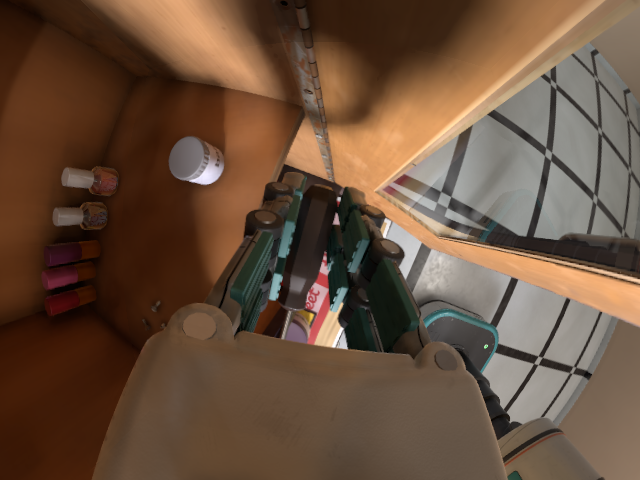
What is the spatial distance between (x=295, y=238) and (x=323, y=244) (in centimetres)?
1.9

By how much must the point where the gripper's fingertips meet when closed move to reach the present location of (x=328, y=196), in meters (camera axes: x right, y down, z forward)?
(0.008, -0.021, 0.010)

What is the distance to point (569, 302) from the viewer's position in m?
1.040

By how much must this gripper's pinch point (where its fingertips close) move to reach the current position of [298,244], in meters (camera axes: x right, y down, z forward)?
(-0.011, 0.010, 0.012)

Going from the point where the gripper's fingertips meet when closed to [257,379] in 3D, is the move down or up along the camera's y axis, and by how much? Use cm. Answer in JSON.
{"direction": "down", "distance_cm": 3.3}

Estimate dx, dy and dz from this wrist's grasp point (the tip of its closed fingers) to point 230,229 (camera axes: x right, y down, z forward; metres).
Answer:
(-0.069, -0.001, 0.045)

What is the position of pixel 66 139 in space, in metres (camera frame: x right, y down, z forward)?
(-0.248, -0.098, 0.143)

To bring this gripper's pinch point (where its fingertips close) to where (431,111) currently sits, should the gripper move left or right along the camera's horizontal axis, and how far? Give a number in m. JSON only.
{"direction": "right", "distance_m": 0.052}

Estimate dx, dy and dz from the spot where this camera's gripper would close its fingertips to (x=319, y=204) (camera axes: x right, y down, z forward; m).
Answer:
(0.002, -0.015, 0.009)

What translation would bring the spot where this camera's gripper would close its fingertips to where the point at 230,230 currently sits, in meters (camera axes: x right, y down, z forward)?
(-0.070, -0.001, 0.045)

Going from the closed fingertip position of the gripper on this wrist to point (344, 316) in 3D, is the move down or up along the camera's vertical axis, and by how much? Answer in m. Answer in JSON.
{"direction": "down", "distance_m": 0.044}

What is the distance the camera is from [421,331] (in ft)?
0.237

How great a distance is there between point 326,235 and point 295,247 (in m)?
0.022

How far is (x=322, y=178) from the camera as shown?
566 millimetres

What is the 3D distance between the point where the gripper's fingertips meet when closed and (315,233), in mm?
11

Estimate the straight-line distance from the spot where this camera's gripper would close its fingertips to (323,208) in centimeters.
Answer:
1.6

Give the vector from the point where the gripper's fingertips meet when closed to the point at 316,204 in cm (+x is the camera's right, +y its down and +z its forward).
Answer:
(0.0, -1.5, 0.9)

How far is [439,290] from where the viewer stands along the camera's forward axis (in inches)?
43.82

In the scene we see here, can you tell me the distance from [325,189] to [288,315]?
93mm

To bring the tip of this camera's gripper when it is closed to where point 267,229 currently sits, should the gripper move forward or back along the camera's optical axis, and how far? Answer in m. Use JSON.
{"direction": "back", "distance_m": 0.060}
